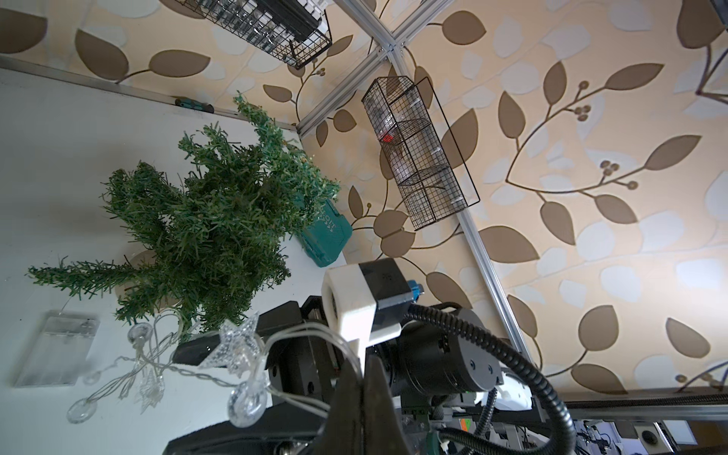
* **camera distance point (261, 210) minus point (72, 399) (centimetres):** -9.7
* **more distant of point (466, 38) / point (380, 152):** point (380, 152)
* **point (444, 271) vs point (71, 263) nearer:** point (71, 263)
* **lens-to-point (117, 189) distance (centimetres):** 31.0
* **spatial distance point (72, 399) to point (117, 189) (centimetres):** 27.2
